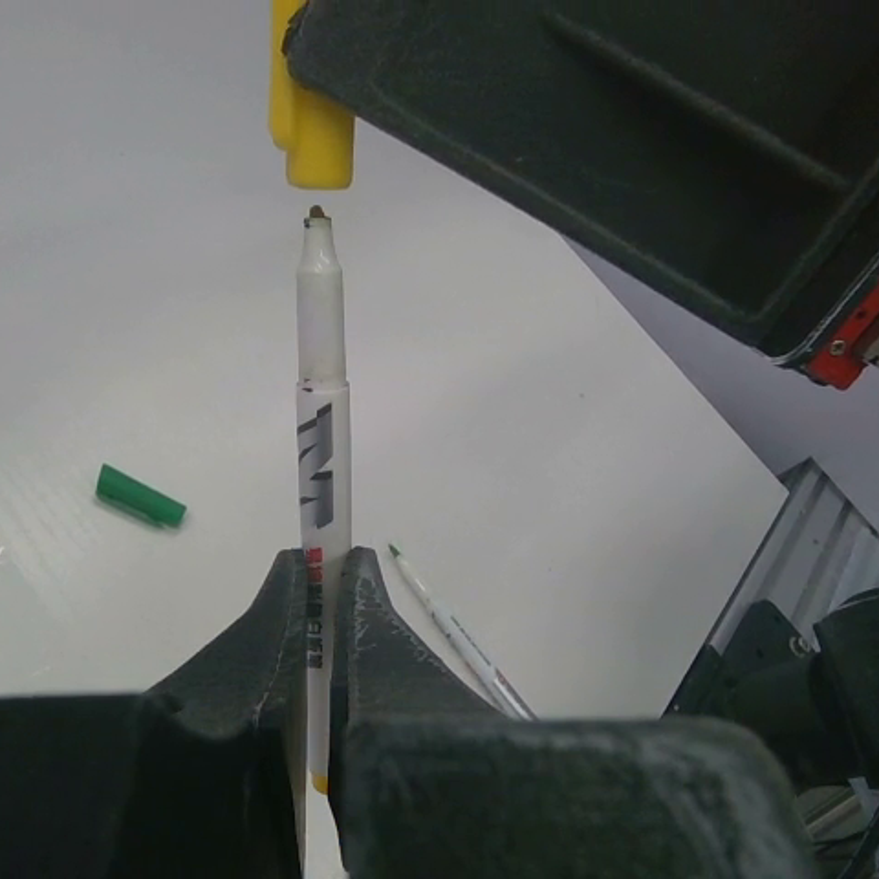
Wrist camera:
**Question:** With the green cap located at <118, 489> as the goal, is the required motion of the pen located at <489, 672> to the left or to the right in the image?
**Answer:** left

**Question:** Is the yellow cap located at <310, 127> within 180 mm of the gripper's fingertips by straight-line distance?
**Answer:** Yes.

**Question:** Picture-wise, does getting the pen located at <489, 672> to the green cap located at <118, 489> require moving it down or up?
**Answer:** up

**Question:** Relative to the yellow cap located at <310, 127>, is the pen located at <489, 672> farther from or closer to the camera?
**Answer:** farther

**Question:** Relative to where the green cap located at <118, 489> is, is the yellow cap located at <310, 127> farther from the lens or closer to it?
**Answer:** closer

